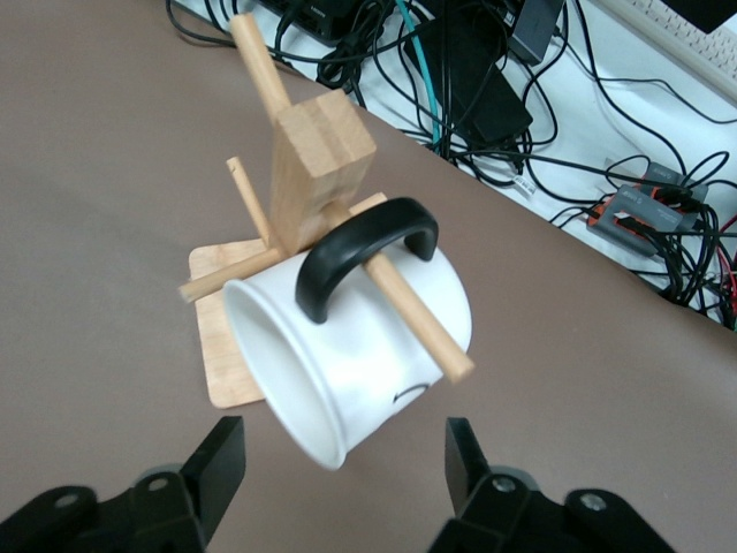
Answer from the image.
In the camera frame, which vertical direction should the end effector take to reach the cup near (358,347): down or up?
up
With fingertips that can travel 0.06 m in a straight line, would the gripper manage to reach the rack near (312,161)? True or false?
False
